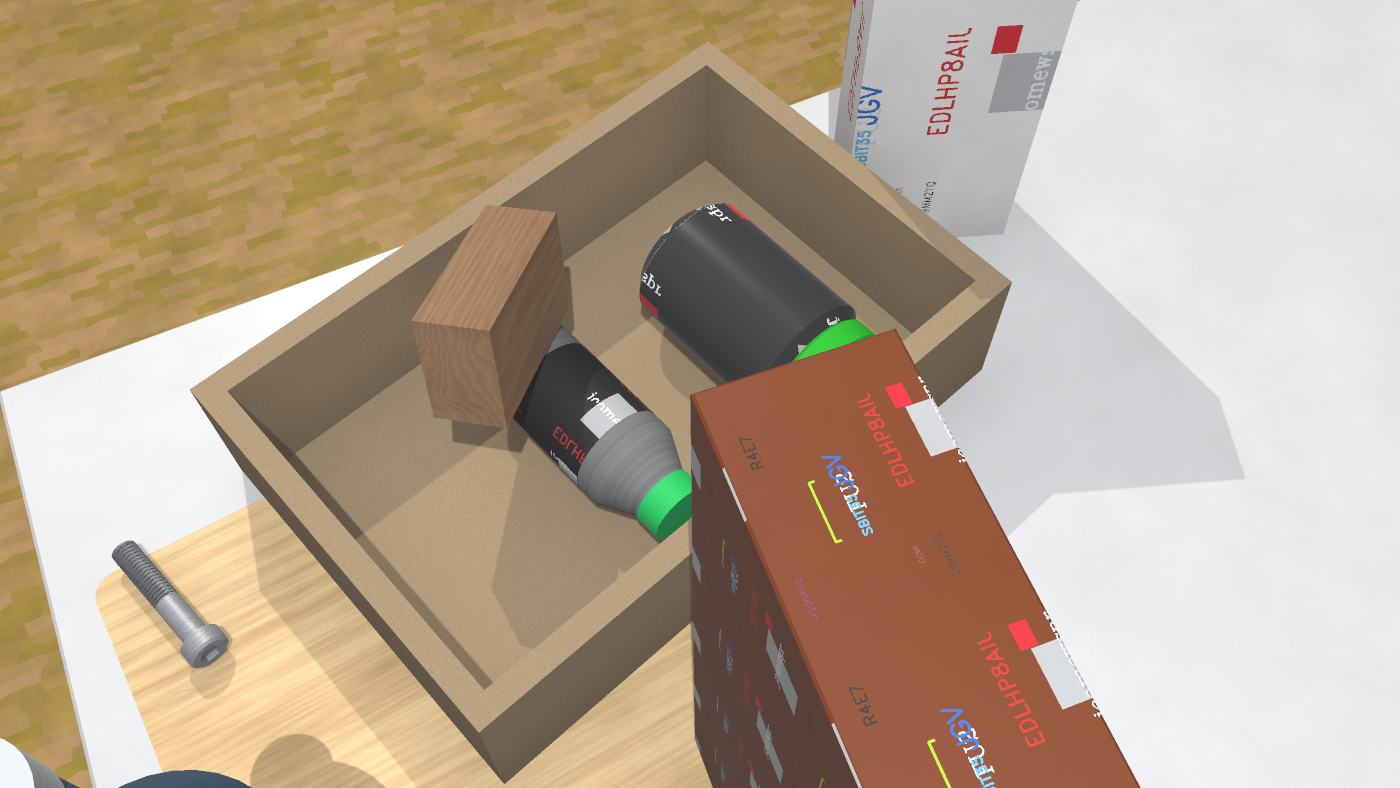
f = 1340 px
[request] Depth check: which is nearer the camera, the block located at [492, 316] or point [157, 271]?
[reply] The block located at [492, 316].
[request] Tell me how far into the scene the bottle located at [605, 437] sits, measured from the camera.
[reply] 23 in.
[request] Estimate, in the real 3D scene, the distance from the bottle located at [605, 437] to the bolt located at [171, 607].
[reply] 8 in.
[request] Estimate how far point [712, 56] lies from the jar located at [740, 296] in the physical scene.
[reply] 5 in.
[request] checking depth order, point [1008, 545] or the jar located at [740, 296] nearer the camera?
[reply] Point [1008, 545].
